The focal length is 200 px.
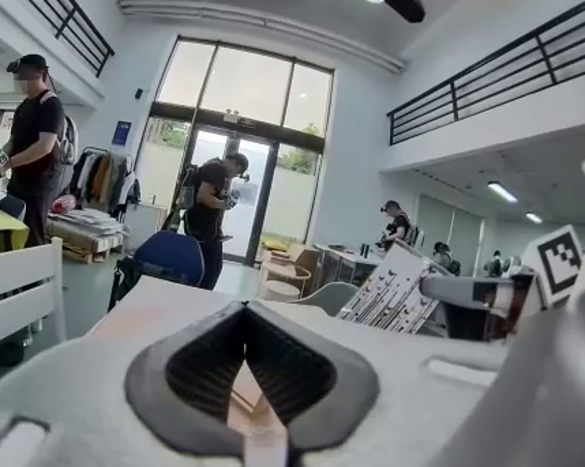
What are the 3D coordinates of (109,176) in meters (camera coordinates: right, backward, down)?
(-2.799, -2.304, -0.826)

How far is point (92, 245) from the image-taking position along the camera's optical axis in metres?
1.73

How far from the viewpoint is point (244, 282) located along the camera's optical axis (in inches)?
124.49

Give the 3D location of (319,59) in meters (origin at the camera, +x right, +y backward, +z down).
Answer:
(0.756, -3.476, -3.599)

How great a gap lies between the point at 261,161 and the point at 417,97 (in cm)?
329.6

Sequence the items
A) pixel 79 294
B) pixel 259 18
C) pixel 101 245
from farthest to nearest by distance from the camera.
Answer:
pixel 259 18 → pixel 101 245 → pixel 79 294

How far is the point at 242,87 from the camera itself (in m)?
3.36

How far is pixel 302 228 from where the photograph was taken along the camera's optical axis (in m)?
4.07

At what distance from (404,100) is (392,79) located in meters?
0.81

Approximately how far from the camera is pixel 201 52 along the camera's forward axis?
2.97 metres

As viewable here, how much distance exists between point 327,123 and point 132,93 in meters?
3.86

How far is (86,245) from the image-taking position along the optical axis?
1701mm

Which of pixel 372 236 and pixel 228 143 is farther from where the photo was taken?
pixel 372 236

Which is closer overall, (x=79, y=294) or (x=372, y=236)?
(x=79, y=294)

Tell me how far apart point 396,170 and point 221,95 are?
375.6 centimetres

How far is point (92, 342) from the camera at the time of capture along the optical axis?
275 millimetres

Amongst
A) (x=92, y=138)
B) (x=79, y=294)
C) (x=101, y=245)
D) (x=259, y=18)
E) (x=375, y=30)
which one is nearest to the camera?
(x=79, y=294)

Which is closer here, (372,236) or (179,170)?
(179,170)

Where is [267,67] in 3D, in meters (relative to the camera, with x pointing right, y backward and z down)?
(-0.361, -3.444, -3.445)

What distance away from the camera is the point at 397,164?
144.10 inches

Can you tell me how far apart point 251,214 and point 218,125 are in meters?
1.80

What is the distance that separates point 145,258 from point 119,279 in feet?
0.70

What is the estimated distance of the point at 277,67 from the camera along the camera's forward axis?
3498 millimetres
